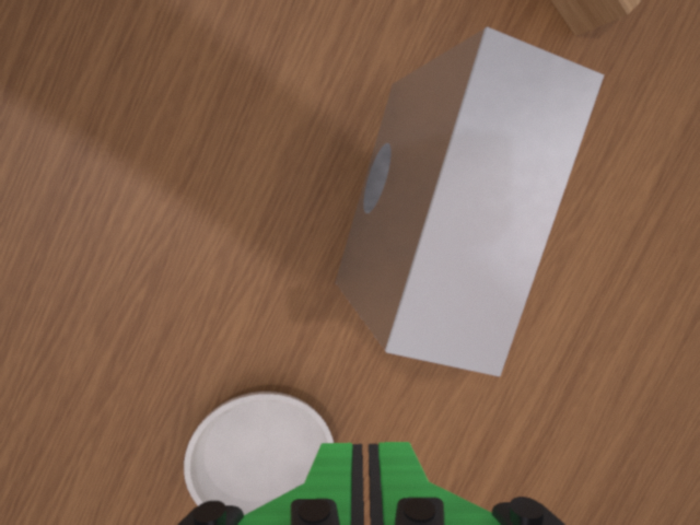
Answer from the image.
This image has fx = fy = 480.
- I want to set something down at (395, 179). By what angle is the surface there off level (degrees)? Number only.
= 90
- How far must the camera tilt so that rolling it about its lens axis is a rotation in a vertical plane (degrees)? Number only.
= 74
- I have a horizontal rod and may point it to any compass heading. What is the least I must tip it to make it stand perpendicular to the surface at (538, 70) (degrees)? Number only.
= 90
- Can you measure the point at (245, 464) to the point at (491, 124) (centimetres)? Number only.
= 24.1
